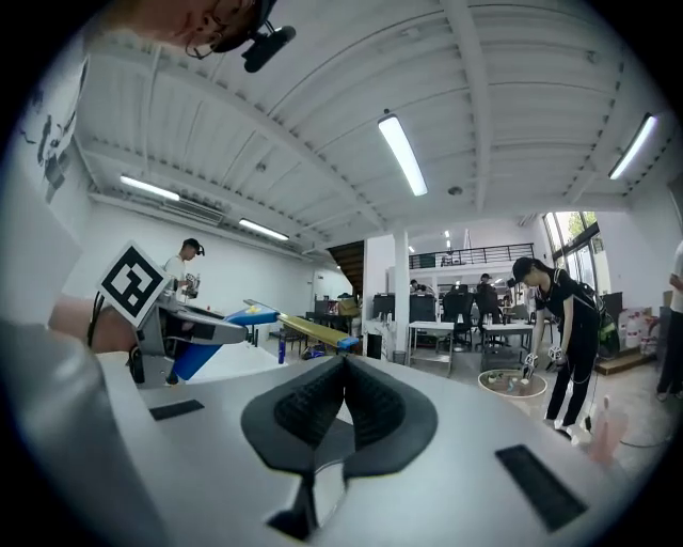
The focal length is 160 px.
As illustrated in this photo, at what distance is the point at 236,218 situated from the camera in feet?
11.204

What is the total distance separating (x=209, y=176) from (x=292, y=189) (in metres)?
1.537

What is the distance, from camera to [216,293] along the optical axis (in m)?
3.584

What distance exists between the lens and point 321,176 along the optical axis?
2.061 m

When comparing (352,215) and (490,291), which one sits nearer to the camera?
(490,291)

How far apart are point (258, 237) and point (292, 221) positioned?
1499 millimetres

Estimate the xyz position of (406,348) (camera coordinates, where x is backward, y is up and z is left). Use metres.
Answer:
(-2.837, -1.425, -1.181)

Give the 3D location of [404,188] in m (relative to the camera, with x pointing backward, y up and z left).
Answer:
(-2.497, 1.492, -1.042)

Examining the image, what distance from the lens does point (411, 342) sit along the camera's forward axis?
10.152ft

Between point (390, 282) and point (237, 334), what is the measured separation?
192.86 inches

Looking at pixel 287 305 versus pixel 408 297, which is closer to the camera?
pixel 408 297

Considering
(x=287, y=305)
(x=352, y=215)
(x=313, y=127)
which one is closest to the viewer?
(x=313, y=127)

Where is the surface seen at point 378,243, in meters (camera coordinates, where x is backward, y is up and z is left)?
(-4.541, 0.918, -0.970)

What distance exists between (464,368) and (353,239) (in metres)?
3.833

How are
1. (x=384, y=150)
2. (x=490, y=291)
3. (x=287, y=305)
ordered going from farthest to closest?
(x=287, y=305) > (x=490, y=291) > (x=384, y=150)

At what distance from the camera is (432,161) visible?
72.45 inches

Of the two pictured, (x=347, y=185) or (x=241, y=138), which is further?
(x=347, y=185)

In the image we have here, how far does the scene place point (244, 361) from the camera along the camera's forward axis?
1202 mm

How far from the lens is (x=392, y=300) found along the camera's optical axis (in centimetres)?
347.0

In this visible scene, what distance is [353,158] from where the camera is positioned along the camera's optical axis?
1.964 metres

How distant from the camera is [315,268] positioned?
6049mm

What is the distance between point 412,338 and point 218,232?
5.207 metres

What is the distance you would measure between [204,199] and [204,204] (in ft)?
0.755
